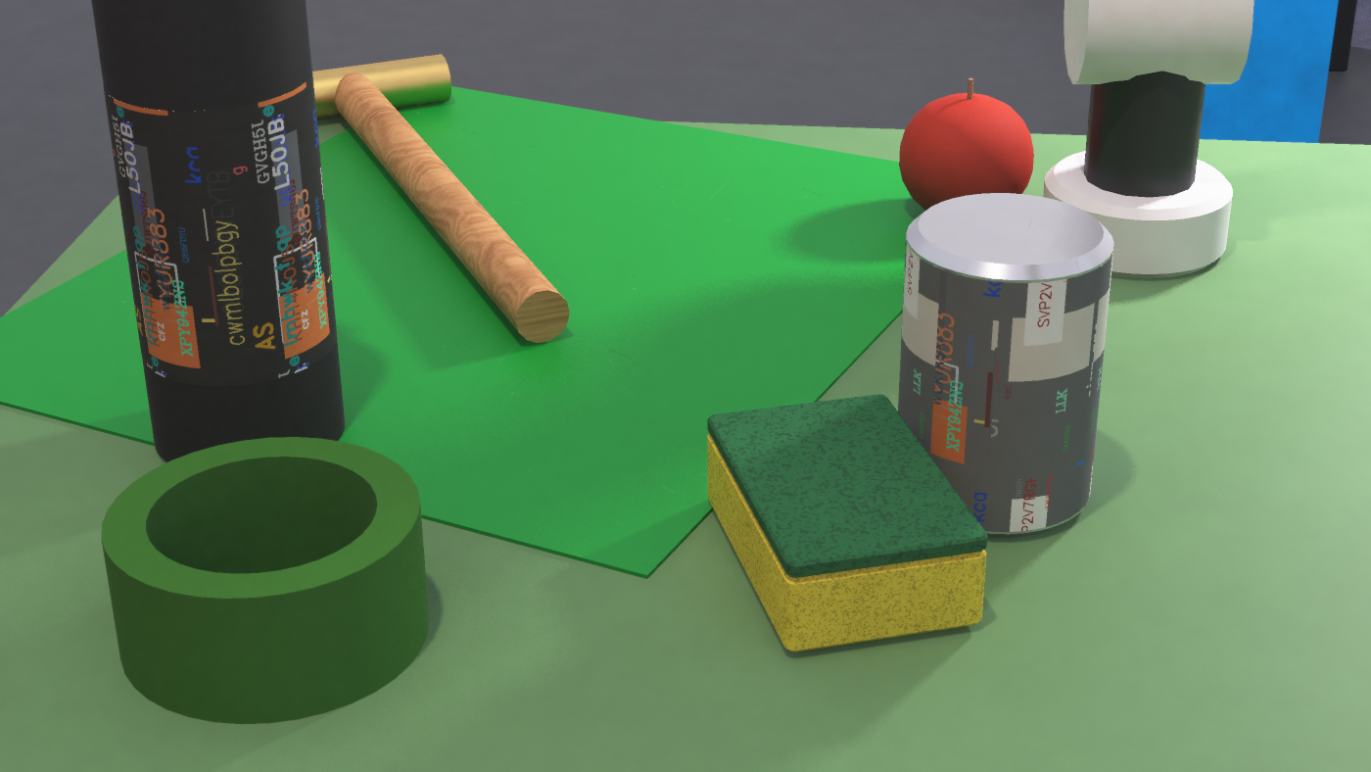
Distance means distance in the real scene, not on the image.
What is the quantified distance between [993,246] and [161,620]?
30.9 cm

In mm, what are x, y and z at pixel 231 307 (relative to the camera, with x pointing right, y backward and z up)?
(-169, -772, 29)

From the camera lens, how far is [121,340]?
914 millimetres

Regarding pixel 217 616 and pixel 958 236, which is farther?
pixel 958 236

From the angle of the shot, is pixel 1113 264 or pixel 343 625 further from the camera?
pixel 1113 264

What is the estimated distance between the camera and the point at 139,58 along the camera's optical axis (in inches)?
28.75

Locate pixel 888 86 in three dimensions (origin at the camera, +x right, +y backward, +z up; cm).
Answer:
(32.4, -329.8, 47.6)

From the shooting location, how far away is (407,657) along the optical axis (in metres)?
0.692

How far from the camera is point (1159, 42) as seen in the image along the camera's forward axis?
0.924 m

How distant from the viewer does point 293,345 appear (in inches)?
31.12

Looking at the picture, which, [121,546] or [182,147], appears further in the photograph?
[182,147]

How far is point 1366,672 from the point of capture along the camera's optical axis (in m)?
0.687

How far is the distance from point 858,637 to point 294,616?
0.188 metres

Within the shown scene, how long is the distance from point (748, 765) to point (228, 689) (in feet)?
0.549

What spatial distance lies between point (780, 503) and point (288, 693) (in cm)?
17.8

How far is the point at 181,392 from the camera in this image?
2.597ft

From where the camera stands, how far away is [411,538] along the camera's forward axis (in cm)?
68.1
